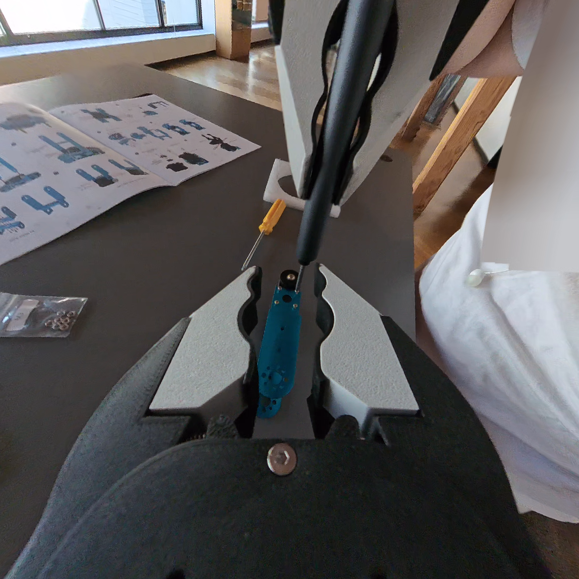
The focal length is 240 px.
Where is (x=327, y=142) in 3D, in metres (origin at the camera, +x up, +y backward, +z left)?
(0.072, -0.118, -0.019)

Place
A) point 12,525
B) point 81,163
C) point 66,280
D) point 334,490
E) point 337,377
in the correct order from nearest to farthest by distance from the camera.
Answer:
1. point 334,490
2. point 337,377
3. point 12,525
4. point 66,280
5. point 81,163

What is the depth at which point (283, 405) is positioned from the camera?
0.649ft

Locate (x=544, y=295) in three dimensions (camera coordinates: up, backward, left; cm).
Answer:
(-0.5, -20.1, -21.2)

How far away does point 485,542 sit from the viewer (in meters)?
0.040

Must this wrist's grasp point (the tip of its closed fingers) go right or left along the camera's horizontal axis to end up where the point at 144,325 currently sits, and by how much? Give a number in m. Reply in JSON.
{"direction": "left", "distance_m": 0.129}

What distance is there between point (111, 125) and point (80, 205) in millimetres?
224

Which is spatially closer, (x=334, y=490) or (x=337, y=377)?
(x=334, y=490)

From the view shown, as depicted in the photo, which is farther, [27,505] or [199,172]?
[199,172]

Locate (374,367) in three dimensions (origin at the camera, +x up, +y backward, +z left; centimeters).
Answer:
(-2.4, -7.4, -2.6)

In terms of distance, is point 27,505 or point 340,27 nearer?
point 340,27

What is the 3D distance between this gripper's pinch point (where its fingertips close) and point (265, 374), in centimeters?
7.1

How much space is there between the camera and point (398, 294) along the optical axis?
298mm

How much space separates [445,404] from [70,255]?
1.073 feet

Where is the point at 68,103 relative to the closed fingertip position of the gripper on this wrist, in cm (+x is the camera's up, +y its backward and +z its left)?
(31.7, -28.0, 39.3)

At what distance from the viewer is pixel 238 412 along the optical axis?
0.244ft

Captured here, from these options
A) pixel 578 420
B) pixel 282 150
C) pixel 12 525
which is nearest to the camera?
pixel 12 525

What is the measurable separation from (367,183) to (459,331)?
324 mm

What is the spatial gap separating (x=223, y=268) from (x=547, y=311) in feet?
0.971

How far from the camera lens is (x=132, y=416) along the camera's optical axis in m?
0.062

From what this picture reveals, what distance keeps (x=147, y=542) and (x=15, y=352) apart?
236 mm

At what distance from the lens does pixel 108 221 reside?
0.931 ft

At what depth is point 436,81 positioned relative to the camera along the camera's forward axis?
3375 mm

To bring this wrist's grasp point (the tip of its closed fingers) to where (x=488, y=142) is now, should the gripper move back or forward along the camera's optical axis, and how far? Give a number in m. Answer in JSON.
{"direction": "forward", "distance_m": 3.974}

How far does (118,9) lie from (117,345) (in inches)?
212.32

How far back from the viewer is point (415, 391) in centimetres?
6.7

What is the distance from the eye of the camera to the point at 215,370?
73mm
